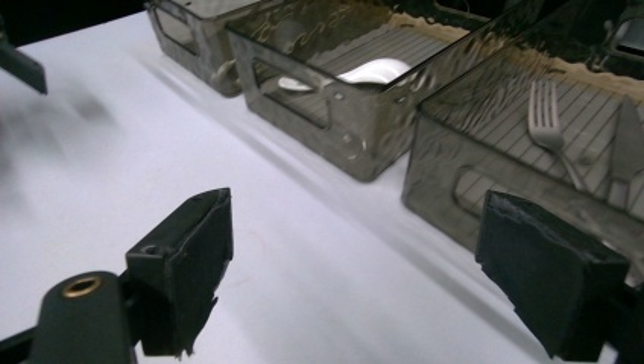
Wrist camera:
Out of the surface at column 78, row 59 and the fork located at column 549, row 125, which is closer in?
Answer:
the fork located at column 549, row 125
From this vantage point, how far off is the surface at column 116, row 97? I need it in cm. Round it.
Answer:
Around 34 cm.
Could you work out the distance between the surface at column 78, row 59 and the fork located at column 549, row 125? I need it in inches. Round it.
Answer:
About 20 in.
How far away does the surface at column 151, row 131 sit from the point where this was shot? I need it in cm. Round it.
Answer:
The depth is 30 cm.
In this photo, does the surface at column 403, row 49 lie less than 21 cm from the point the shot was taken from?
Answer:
No.
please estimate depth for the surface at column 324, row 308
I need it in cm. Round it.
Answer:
18 cm or so.
